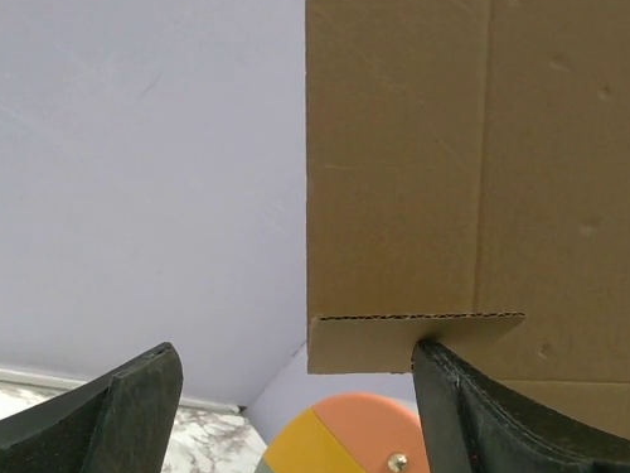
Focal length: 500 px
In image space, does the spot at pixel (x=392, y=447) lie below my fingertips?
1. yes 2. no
1
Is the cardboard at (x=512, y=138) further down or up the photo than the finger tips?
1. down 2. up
2
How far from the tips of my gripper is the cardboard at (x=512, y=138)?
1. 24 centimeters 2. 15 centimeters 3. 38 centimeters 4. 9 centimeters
4
